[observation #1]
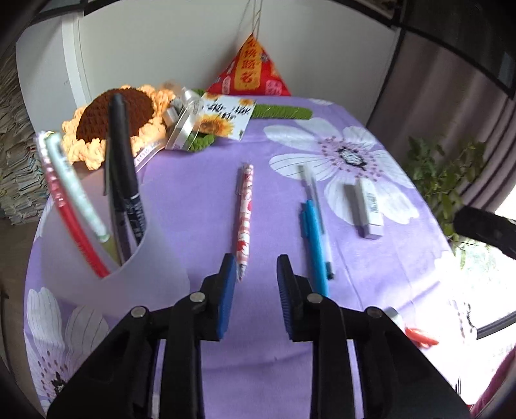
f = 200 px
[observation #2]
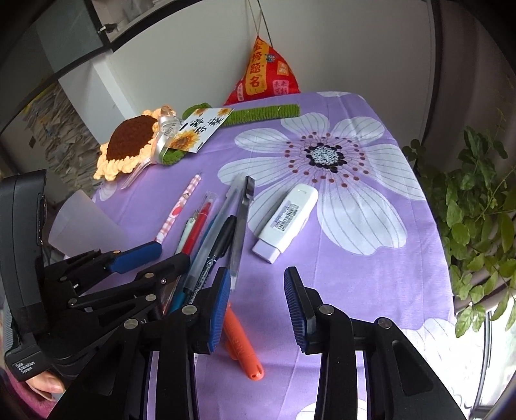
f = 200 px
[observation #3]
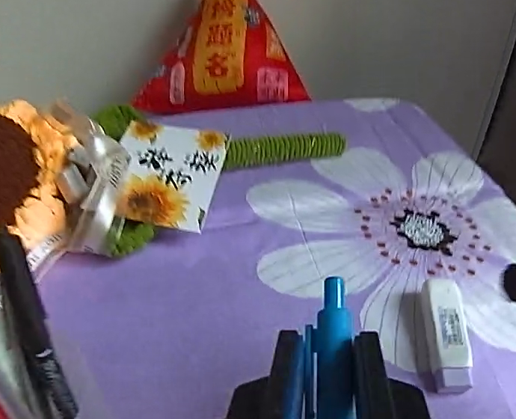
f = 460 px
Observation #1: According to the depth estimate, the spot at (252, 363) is eleven centimetres from the camera.
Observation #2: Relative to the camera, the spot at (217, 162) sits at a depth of twenty-six centimetres.
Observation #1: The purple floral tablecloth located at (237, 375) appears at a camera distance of ten centimetres.
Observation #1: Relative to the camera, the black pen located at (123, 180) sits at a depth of seven centimetres.
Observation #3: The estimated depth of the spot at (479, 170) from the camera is forty centimetres.
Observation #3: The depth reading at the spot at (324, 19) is sixty-four centimetres.
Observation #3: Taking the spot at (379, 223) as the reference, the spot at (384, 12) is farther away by thirty-one centimetres.
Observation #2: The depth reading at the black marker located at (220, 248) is seventeen centimetres.
